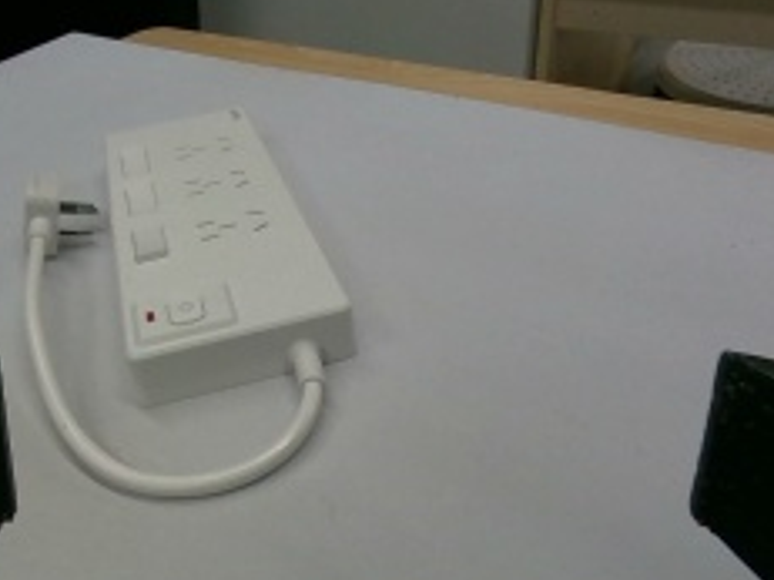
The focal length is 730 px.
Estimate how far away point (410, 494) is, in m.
0.23
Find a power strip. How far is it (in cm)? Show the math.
Location: (229, 286)
Edge pixels: (119, 271), (309, 232)
Apparent size = √((309 − 119)² + (271 − 232)²) = 194 px
Real size ≈ 8.3 cm
Depth = focal length × real size ÷ apparent size = 730 × 8.3 ÷ 194 = 31.2 cm
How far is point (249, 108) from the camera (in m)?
0.50
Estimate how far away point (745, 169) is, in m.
0.37
